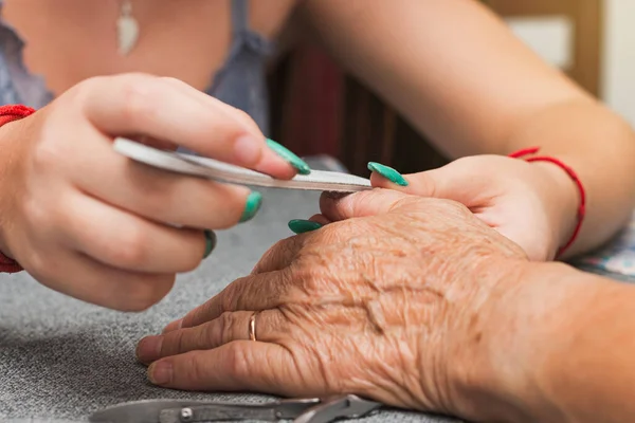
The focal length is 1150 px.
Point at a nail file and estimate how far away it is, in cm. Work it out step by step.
Position in the image: (236, 171)
Endpoints: (115, 150), (369, 188)
Apparent size = √((369 − 115)² + (188 − 150)²) = 257 px
Actual size ≈ 12.0 cm
Depth = focal length × actual size / apparent size = 1150 × 12.0 / 257 = 53.7 cm
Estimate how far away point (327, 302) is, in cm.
60.2
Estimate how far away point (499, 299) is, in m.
0.551
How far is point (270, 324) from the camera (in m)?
0.612
